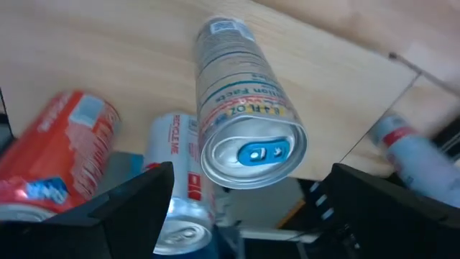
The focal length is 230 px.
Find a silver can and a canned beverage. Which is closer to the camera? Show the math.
Silver can: pixel (428, 173), depth: about 28.7 cm
Canned beverage: pixel (253, 134), depth: about 10.3 cm
Depths: 10.3 < 28.7
Closer to the camera: canned beverage
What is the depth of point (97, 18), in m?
0.183
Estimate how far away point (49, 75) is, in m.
0.205
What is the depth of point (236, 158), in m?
0.112
